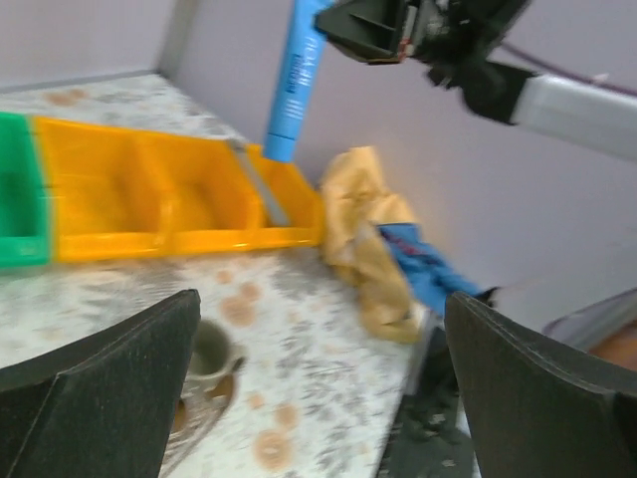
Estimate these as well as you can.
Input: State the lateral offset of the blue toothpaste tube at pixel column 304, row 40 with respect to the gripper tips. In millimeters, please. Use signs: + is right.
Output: -19
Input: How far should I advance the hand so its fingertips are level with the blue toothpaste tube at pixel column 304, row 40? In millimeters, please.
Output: 285
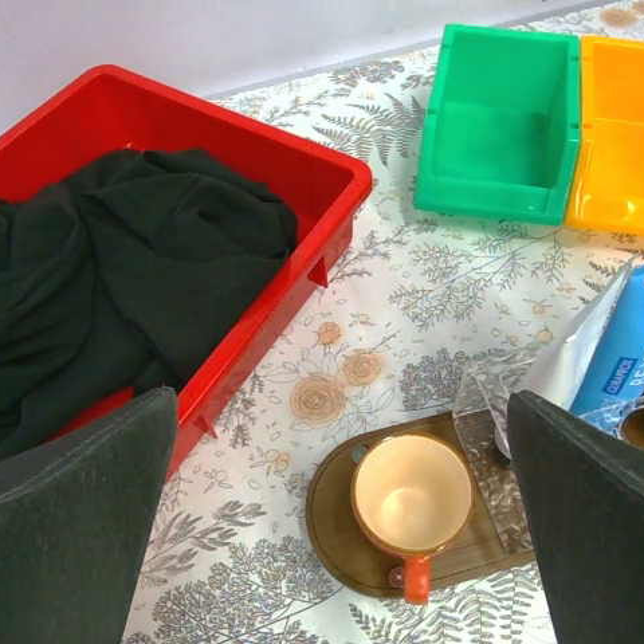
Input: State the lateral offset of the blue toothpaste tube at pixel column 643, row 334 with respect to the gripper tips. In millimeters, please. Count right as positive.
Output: 132
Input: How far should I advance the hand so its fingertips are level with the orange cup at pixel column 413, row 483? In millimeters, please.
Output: 52
